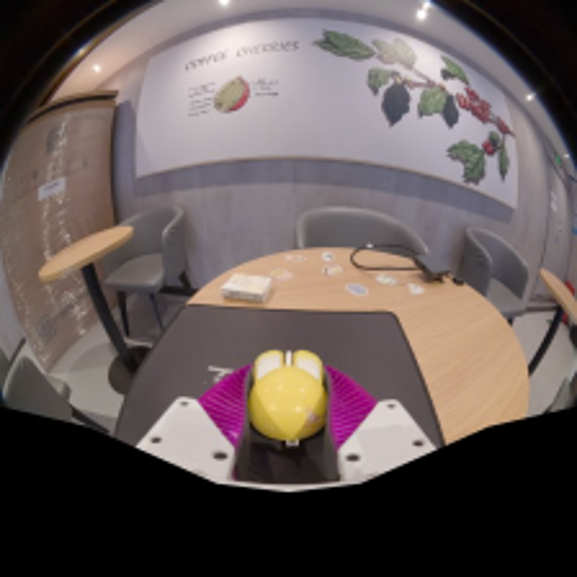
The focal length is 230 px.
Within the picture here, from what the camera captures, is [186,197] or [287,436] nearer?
[287,436]

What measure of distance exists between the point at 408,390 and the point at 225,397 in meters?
0.169

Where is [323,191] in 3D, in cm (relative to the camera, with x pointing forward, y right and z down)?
(125.3, 20.5, -57.1)

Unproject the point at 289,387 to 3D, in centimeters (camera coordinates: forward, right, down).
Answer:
(11.5, 0.0, 5.5)

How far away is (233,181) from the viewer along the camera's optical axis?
127.1cm

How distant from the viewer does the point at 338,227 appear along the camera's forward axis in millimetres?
1092

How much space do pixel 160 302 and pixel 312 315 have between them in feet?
6.055

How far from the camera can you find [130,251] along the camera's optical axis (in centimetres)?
135.1

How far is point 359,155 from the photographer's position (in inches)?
42.51

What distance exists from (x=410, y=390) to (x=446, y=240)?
1567mm

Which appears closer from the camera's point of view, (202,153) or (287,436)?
(287,436)

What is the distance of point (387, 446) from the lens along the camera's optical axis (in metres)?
0.063

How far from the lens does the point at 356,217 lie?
3.565ft

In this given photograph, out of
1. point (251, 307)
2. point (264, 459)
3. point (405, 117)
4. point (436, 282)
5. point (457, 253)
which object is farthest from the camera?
point (457, 253)

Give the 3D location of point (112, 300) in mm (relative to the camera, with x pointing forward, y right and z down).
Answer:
(1582, -1620, 114)

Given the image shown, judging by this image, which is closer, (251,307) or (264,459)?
(264,459)

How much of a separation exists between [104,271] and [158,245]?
0.499 meters

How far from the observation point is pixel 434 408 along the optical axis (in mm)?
152

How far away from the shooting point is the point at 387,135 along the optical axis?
3.194 feet

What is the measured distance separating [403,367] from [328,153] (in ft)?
4.049

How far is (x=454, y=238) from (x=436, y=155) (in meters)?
0.614

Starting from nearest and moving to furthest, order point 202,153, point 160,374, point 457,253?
1. point 160,374
2. point 202,153
3. point 457,253

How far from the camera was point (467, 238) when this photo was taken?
3.483 feet
